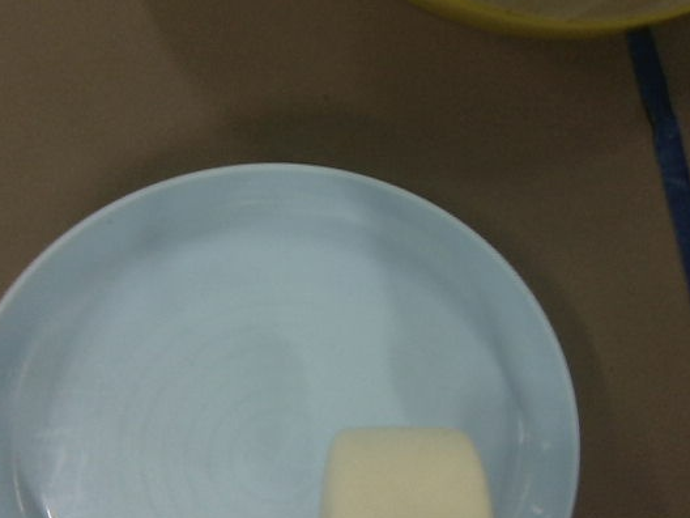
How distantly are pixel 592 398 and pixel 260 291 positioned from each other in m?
0.118

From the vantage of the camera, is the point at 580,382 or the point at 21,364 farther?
the point at 580,382

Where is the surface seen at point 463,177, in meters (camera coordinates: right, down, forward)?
(0.038, -0.026, 0.192)

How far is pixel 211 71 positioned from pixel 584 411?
164mm

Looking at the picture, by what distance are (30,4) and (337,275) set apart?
118mm

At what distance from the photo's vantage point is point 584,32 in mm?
177

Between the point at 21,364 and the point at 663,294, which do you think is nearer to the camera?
the point at 21,364

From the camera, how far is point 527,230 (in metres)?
0.196

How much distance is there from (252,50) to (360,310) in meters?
0.086

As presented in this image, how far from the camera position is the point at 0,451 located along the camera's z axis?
0.182 metres

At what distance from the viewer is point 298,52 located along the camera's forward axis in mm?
181

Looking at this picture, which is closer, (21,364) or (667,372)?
(21,364)

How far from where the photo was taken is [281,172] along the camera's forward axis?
0.166 metres

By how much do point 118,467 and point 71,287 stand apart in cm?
6.1

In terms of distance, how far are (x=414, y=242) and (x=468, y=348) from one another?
4.0 cm

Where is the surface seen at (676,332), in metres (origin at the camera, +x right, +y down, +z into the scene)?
(0.113, 0.025, 0.206)

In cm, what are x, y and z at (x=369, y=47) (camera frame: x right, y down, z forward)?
(0.7, -6.4, 18.3)

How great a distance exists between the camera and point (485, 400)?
0.652 ft

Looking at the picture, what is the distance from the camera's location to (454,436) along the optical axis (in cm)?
13.7

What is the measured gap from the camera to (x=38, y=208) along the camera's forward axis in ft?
0.599

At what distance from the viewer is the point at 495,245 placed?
7.70 inches
